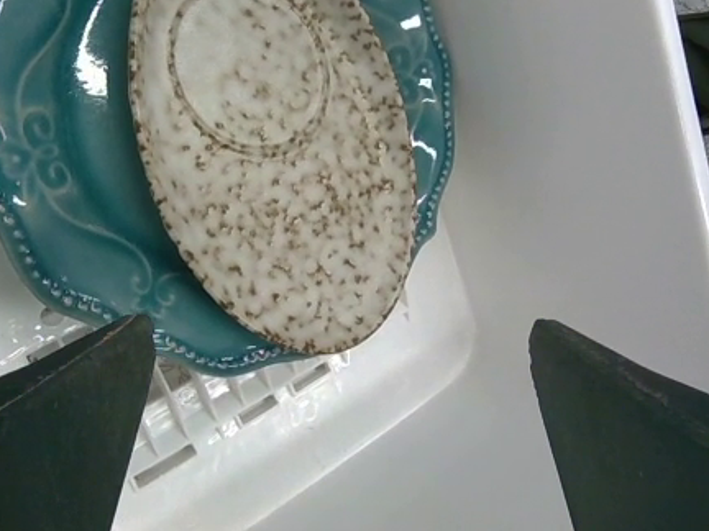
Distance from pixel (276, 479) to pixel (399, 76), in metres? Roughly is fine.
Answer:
Looks like 0.20 metres.
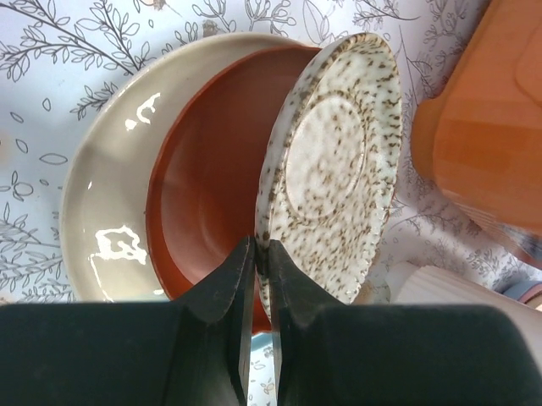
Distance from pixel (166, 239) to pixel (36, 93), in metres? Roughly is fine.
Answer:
Looks like 0.09 metres.
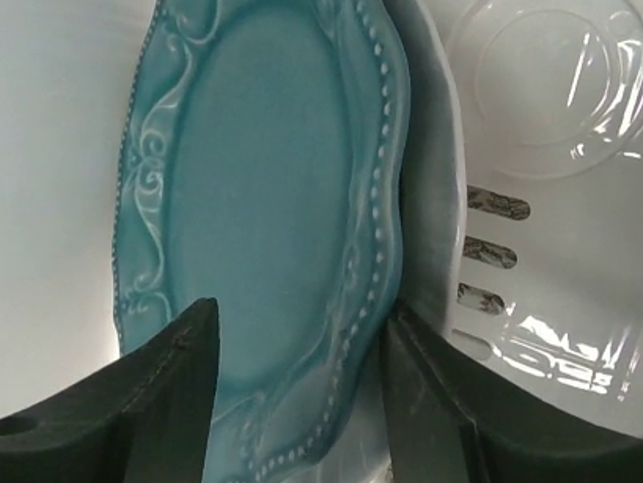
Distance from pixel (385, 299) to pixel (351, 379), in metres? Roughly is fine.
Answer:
Looks like 0.02 metres.
